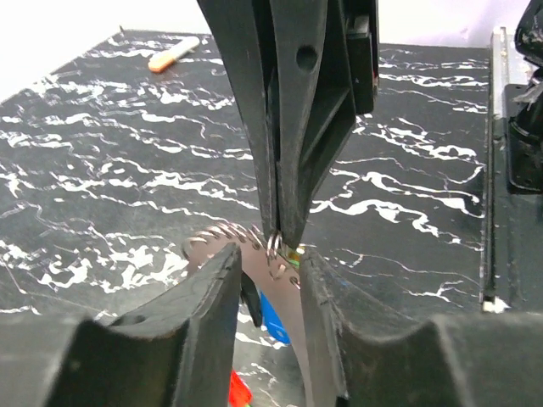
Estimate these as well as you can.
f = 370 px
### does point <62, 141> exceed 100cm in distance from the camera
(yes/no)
no

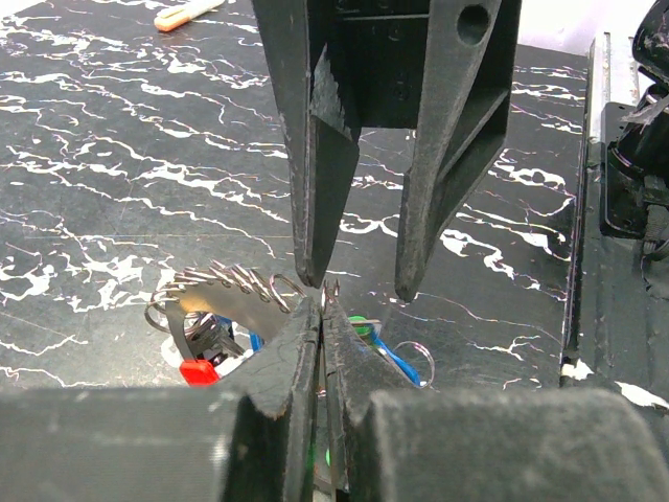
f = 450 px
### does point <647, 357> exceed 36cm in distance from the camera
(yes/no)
no

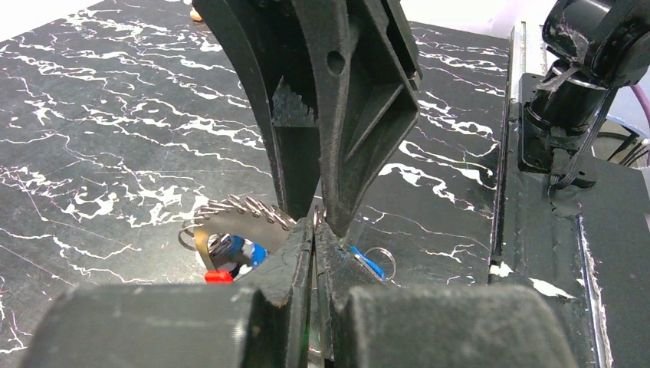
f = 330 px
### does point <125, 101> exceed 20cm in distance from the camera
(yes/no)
yes

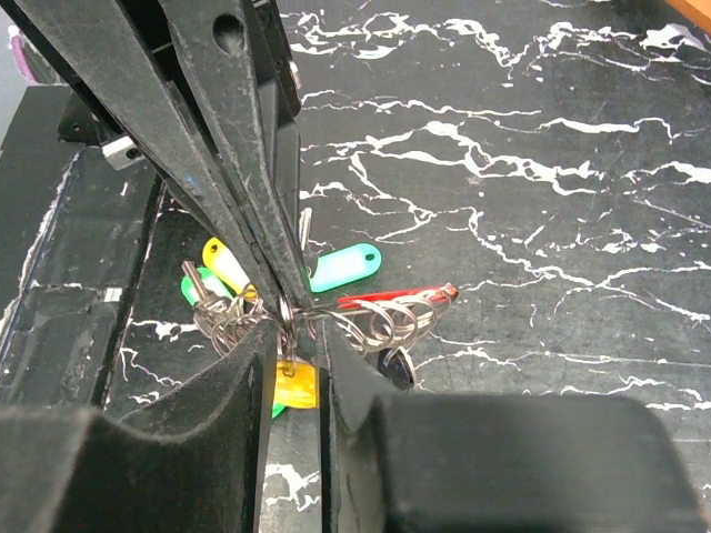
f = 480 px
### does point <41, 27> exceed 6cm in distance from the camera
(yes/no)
yes

